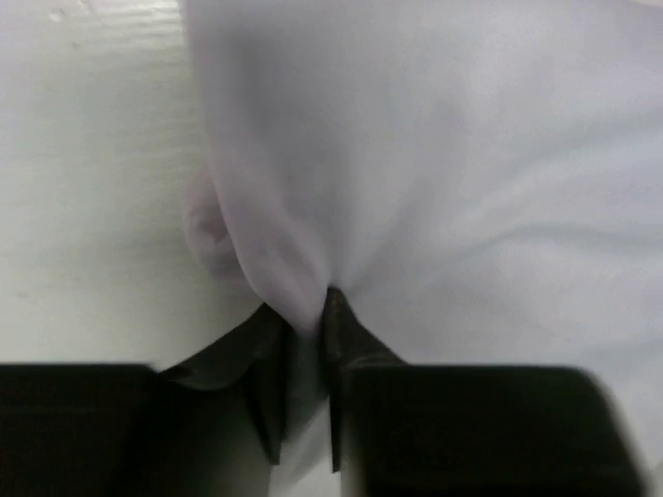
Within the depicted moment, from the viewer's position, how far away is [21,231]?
0.406 feet

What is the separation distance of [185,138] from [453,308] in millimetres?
109

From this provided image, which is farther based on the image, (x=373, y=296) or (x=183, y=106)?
(x=373, y=296)

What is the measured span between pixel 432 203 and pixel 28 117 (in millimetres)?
120

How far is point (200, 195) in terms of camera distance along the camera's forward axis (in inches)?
4.93

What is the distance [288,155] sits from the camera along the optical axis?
0.123 metres

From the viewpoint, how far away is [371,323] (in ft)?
0.494

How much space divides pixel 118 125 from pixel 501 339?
154 millimetres

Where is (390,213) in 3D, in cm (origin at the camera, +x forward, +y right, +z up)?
(13.1, 2.1, 1.2)

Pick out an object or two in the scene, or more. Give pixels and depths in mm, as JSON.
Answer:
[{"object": "white cloth", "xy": [466, 155], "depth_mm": 126}]

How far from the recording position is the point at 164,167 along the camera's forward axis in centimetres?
12.2

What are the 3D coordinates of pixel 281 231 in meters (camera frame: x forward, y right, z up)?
(0.128, -0.013, 0.007)

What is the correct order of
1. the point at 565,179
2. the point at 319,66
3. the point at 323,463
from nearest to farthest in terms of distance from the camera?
the point at 319,66 → the point at 565,179 → the point at 323,463

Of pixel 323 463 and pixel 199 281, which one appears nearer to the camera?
pixel 199 281

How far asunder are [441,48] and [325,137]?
0.041 meters

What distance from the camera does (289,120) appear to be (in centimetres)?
11.9

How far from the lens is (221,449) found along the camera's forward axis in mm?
59

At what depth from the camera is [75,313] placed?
14.0 cm
